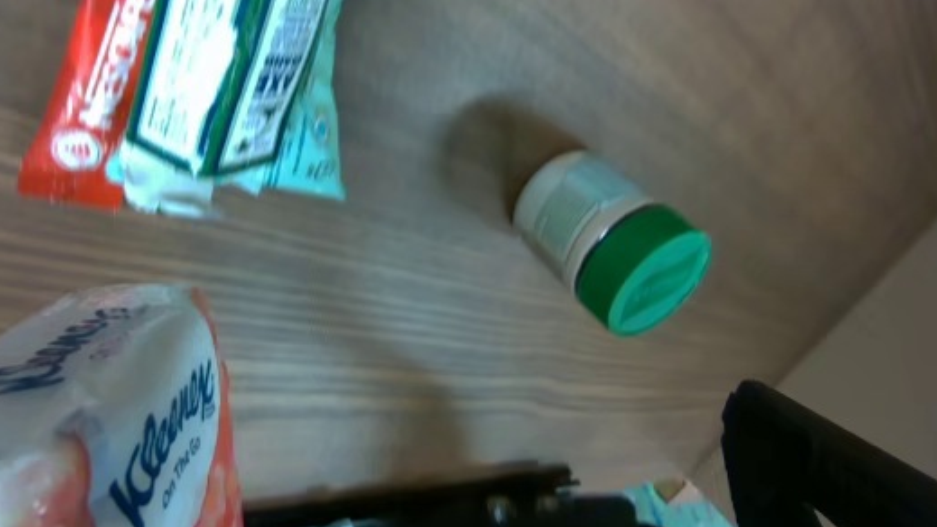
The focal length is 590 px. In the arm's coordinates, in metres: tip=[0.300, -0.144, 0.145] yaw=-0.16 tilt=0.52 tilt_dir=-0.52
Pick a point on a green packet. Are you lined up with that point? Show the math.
Green packet: at (260, 136)
Where the gripper would land: (257, 144)
Offset right in the picture ≈ 0.002 m
Offset up in the picture ≈ 0.000 m
Picture right, in the arm's axes = (cos(yaw), sin(yaw)) = (cos(-0.16), sin(-0.16)) = (0.987, -0.159)
Picture up, in the arm's axes = (-sin(yaw), cos(yaw)) = (0.159, 0.987)
Move = offset right × picture right + offset up × picture up = 0.002 × (0.987, -0.159) + 0.000 × (0.159, 0.987) = (0.002, 0.000) m
New position = tip + move = (0.300, -0.144) + (0.002, 0.000) = (0.302, -0.144) m
Distance to move = √(0.002² + 0.000²) = 0.002 m
Lined up (within 0.02 m)? 0.002 < 0.02, so yes
